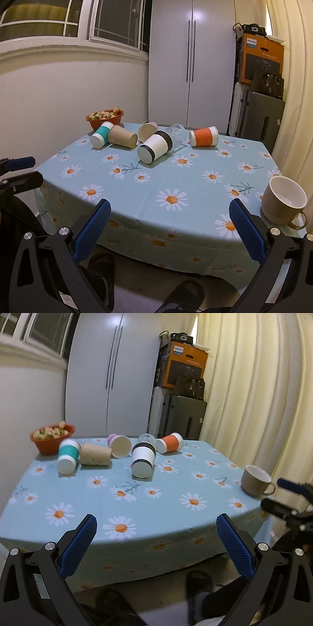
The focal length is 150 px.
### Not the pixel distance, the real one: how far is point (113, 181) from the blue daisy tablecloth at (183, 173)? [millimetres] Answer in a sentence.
It comes to 178 mm.

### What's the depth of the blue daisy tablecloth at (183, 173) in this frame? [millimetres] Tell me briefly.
Depth: 377 mm.

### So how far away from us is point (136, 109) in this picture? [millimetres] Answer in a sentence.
It's roughly 1634 mm from the lens.

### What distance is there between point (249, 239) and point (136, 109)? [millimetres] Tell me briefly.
Roughly 1699 mm.

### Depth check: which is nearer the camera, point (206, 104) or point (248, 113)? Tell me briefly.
Point (248, 113), I think.

